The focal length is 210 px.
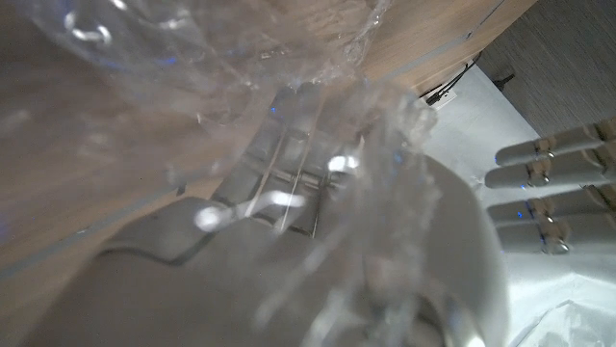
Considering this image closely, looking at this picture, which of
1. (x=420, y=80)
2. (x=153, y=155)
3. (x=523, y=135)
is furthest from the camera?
(x=523, y=135)

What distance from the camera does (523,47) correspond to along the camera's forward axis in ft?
4.327

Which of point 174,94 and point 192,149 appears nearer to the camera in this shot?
point 174,94

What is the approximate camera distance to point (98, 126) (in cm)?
10.6

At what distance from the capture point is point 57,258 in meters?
0.194

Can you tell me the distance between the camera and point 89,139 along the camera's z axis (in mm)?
109

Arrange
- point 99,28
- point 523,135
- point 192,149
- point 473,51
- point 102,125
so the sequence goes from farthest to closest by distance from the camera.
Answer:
point 523,135, point 473,51, point 192,149, point 102,125, point 99,28

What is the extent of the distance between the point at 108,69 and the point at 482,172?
0.733 metres

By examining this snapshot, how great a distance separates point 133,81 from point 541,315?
749 millimetres

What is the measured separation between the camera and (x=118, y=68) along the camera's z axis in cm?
8.9

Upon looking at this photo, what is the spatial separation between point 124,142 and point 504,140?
0.837 m

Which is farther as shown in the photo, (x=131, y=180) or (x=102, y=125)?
(x=131, y=180)

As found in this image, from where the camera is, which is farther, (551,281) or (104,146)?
(551,281)

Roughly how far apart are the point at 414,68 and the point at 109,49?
354 millimetres

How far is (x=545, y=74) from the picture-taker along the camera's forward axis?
129.5 centimetres

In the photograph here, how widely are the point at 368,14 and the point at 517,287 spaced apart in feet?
1.921

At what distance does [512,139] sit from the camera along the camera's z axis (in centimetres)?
62.4

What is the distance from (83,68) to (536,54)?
6.512 ft

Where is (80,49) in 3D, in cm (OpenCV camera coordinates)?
(-8.3, -4.3, 7.6)

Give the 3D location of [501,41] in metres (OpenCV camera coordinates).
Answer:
(1.227, -0.831, 1.383)

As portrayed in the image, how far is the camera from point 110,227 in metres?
0.202

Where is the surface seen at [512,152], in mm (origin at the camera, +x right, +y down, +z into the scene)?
(157, -21, 167)

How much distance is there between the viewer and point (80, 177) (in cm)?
12.7
